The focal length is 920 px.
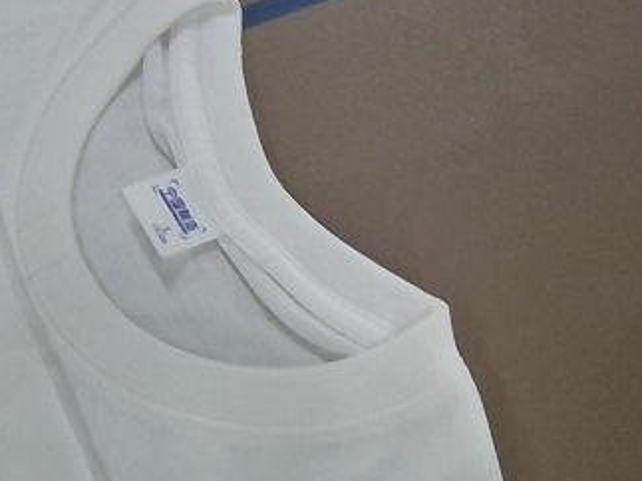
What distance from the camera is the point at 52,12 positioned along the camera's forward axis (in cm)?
37.3

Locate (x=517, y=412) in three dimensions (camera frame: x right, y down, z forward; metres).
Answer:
(0.065, 0.057, 0.298)

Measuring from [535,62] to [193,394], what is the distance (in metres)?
0.175

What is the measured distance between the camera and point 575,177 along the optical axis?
0.326 m

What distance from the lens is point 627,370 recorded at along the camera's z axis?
0.300 metres

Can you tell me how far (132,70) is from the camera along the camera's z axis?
35.8cm

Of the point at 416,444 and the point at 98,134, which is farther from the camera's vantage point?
the point at 98,134

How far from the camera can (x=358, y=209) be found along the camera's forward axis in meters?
0.331

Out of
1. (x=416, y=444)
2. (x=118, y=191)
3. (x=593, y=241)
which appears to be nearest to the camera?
(x=416, y=444)

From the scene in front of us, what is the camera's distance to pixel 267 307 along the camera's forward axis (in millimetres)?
319

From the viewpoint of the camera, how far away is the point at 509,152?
33.2cm

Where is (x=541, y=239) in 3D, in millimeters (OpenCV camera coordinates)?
(78, 0, 319)

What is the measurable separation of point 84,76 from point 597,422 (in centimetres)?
22.7

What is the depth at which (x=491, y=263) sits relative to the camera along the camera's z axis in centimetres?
31.8

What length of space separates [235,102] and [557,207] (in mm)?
125

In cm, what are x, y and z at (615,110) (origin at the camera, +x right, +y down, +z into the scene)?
(10.9, -4.8, 33.4)

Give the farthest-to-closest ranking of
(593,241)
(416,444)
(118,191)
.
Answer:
(118,191), (593,241), (416,444)

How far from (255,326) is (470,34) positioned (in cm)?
13.9

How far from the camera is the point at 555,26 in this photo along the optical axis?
13.72 inches

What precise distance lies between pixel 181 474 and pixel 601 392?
140 mm

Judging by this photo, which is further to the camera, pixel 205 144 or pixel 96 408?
pixel 205 144

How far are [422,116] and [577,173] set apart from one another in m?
0.061
